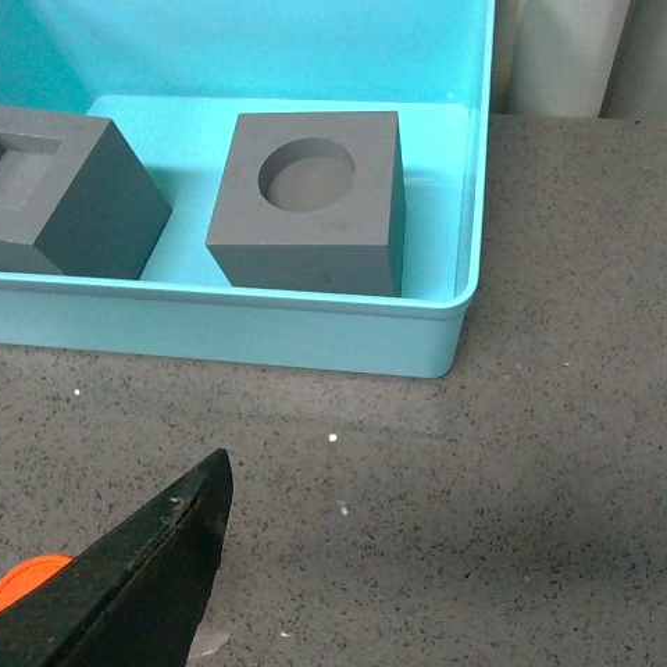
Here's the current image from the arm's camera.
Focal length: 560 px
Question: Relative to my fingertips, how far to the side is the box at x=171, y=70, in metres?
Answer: Left 0.182 metres

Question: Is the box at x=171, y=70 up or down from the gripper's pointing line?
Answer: Up

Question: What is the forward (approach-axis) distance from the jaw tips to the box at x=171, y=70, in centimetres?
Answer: 37.9 centimetres

